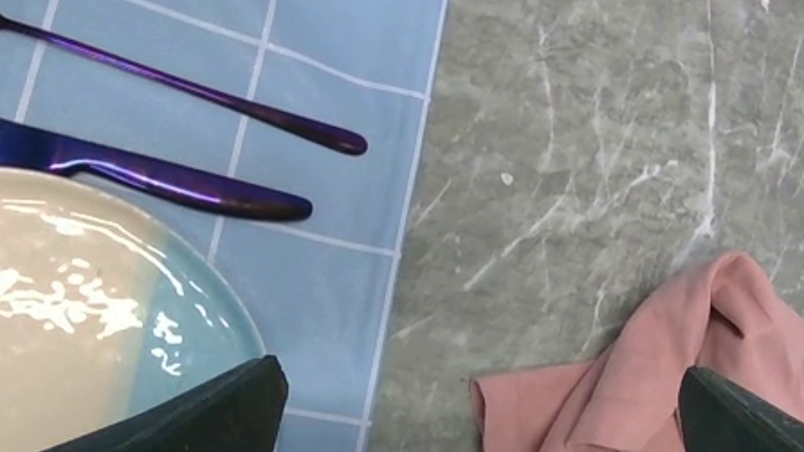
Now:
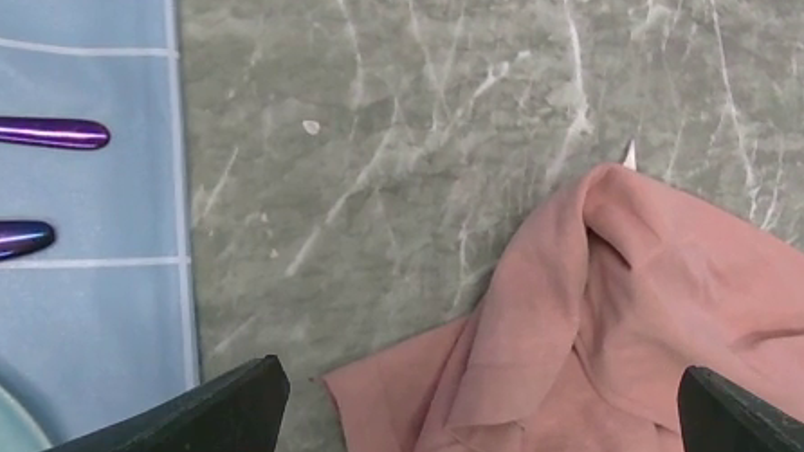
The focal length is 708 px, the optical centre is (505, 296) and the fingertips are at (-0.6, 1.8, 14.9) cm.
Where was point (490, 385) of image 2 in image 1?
[610, 414]
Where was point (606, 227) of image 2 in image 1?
[726, 304]
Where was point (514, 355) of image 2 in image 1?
[634, 394]
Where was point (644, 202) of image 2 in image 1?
[761, 289]
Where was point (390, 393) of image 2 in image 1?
[522, 408]
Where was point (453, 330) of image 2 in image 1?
[579, 369]
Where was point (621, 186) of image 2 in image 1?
[745, 272]
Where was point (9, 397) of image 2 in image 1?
[253, 323]
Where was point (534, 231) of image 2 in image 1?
[666, 296]
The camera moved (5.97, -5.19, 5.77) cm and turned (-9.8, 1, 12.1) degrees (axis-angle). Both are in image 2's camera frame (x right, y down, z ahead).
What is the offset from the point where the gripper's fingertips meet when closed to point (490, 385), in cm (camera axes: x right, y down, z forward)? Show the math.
Same point in image 1: (610, 414)
Lens distortion: small
With the camera's turn undone = (610, 414) rotated by (9.8, -1, -12.1) degrees = (606, 270)
Parallax in x = 606 - 490 = 116 px
Pixels from centre = 606 - 505 = 101 px
Depth = (focal length × move right - pixels from centre × move ahead) / parallax = (708 × 5.97 - 101 × 5.77) / 116 = (4226.76 - 582.77) / 116 = 3643.99 / 116 = 31.4 cm
Right of the camera = (x - centre x) × depth / focal length = (490 - 505) × 31.4 / 708 = -0.7 cm
Down from the camera = (y - centre y) × depth / focal length = (385 - 296) × 31.4 / 708 = 3.9 cm
Offset = (right, down, depth) - fingertips = (-0.7, 3.9, 31.4) - (-0.6, 1.8, 14.9) = (-0.1, 2.1, 16.5) cm
Would closing now pinch that exact spot? no
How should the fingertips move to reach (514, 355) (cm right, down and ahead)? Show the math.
Same point in image 1: (634, 394)
Lens distortion: small
With the camera's turn undone = (634, 394) rotated by (9.8, -1, -12.1) degrees = (625, 245)
Parallax in x = 625 - 514 = 111 px
Pixels from centre = 625 - 505 = 120 px
Depth = (focal length × move right - pixels from centre × move ahead) / parallax = (708 × 5.97 - 120 × 5.77) / 111 = (4226.76 - 692.4) / 111 = 3534.36 / 111 = 31.8 cm
Right of the camera = (x - centre x) × depth / focal length = (514 - 505) × 31.8 / 708 = 0.4 cm
Down from the camera = (y - centre y) × depth / focal length = (355 - 296) × 31.8 / 708 = 2.6 cm
Offset = (right, down, depth) - fingertips = (0.4, 2.6, 31.8) - (-0.6, 1.8, 14.9) = (1.0, 0.8, 16.9) cm
Would closing now pinch that exact spot? no
